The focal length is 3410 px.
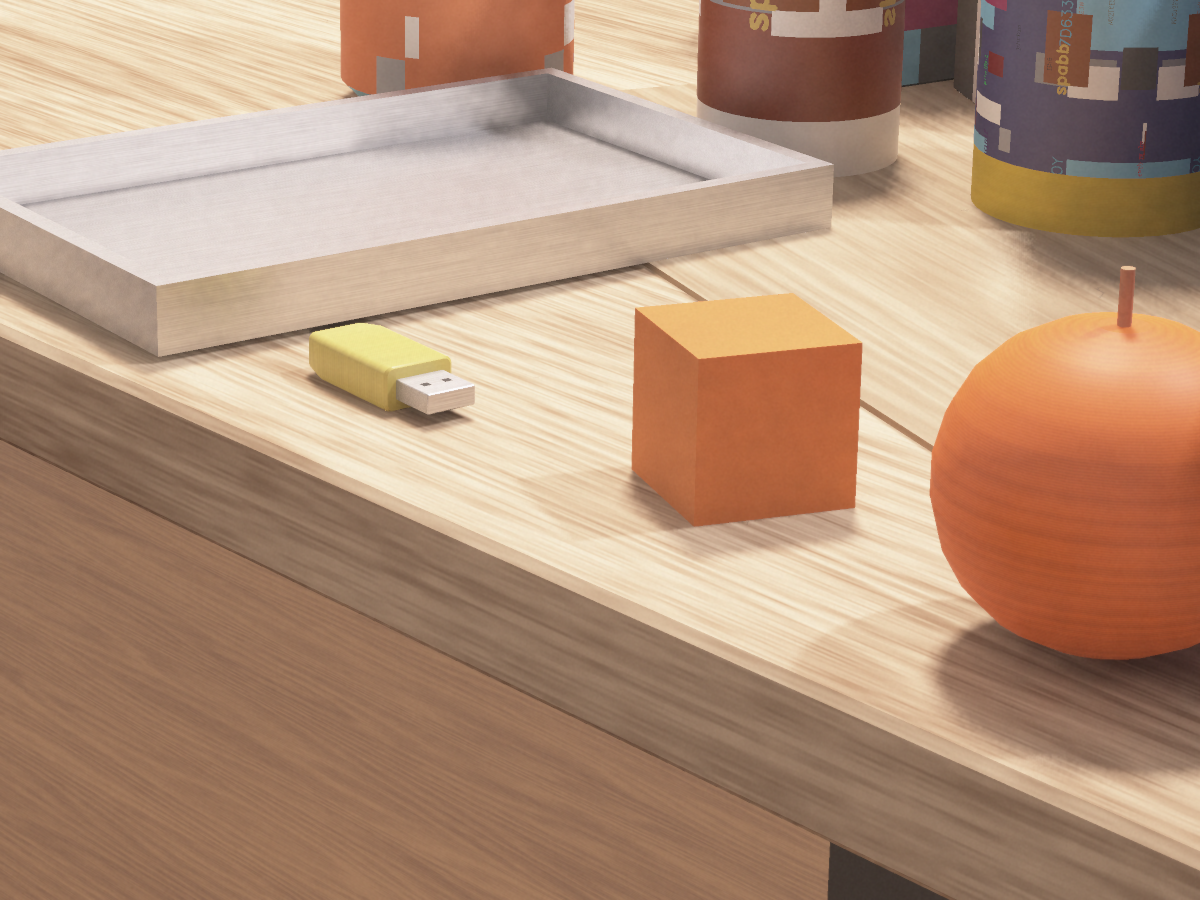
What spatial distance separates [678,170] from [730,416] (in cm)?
24.4

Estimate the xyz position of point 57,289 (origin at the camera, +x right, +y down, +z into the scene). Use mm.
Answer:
(-123, -36, 775)

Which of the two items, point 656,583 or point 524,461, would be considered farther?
point 524,461

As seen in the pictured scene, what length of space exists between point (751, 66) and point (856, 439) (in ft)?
0.800

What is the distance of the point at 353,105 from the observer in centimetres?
89.1

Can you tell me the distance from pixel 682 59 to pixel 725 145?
0.522 feet

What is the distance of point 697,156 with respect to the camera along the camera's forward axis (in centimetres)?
87.7

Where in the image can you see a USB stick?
[387, 369]

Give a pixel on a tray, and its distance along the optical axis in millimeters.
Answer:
(380, 192), 858 millimeters

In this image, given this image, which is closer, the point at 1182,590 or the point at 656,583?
the point at 1182,590

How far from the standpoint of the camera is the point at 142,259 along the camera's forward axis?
799 mm

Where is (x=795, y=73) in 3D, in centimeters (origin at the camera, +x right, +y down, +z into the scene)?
(5.0, -9.7, 88.0)

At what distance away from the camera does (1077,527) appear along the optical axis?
0.562 m

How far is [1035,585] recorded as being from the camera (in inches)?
22.42

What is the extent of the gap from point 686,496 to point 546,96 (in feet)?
0.963

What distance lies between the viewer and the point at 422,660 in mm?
2399

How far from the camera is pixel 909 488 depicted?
676mm

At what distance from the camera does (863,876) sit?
1643 mm

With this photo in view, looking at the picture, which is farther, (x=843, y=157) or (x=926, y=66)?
(x=926, y=66)
